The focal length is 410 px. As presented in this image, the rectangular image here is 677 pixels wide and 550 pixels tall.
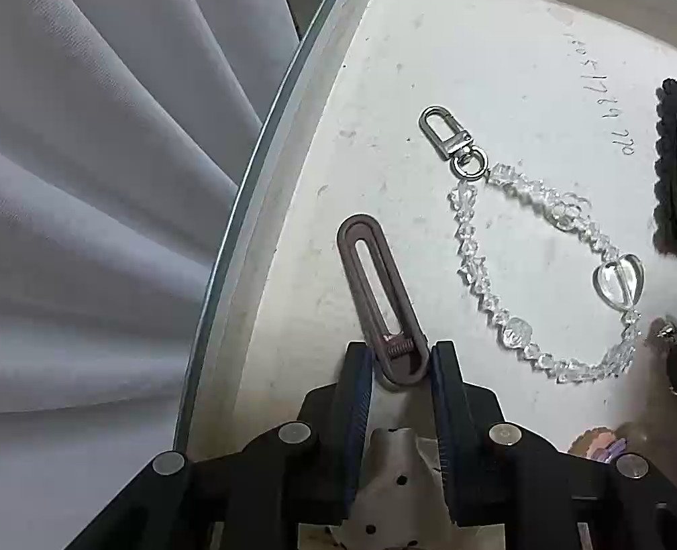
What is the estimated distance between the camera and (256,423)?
0.450ft

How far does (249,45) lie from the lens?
379 millimetres

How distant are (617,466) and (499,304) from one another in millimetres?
74

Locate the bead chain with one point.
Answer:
(532, 259)

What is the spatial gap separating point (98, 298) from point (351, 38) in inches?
11.37

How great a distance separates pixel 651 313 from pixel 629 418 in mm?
40

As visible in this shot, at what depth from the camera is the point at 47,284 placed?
25.3cm

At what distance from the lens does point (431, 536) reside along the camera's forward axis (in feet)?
0.274

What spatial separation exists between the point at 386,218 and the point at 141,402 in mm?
504

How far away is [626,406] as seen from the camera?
0.116 m

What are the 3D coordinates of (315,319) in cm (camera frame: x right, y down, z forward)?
(-0.8, 1.5, 14.0)

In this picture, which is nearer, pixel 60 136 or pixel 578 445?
pixel 578 445

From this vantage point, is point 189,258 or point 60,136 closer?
point 60,136

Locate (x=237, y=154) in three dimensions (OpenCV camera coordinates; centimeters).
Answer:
(-11.4, -13.0, 43.7)

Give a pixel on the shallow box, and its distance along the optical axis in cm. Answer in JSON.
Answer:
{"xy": [290, 104], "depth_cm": 12.7}

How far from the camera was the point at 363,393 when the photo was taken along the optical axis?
103 mm

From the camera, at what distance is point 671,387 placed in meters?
0.112

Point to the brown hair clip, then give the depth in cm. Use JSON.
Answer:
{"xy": [378, 286], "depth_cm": 13.6}

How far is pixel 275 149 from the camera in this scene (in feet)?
0.412

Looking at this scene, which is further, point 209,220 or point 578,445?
point 209,220
